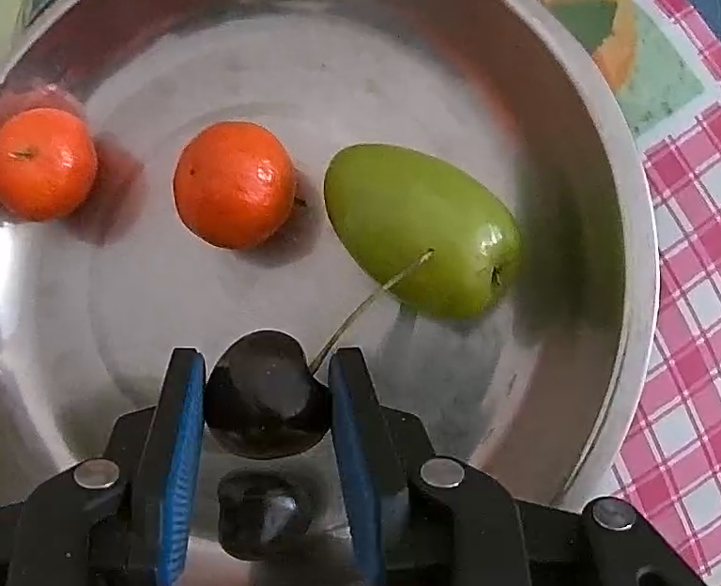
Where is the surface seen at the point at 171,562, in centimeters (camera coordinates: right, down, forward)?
(-2.4, 3.8, 7.1)

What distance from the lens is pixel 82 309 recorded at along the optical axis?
7.27 inches

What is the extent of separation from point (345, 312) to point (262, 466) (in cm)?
5.3

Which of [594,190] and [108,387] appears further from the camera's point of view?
[108,387]

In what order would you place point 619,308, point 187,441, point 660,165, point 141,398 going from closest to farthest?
point 187,441 → point 619,308 → point 660,165 → point 141,398

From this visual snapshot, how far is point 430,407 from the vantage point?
0.16 meters

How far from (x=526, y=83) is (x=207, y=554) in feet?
0.55

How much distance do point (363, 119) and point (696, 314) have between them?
0.12 m

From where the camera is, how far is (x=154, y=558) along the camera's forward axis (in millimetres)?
67

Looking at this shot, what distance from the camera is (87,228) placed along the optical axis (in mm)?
189

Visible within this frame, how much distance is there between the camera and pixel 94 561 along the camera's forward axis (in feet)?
0.21

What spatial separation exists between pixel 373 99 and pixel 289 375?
0.323 feet

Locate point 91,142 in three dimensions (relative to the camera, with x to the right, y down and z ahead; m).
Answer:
(-0.091, -0.051, 0.176)

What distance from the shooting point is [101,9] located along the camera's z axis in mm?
171

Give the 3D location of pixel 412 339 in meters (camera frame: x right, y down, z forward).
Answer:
(0.015, 0.013, 0.163)

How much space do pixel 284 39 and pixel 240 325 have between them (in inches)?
3.81

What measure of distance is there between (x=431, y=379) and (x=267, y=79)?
0.11 m

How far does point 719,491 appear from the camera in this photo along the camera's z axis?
140 millimetres

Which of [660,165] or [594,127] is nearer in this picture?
[594,127]

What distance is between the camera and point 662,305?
0.15 metres

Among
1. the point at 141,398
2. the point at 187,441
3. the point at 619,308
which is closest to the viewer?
the point at 187,441

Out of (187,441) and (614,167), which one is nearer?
(187,441)

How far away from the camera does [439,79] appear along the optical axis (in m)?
0.17
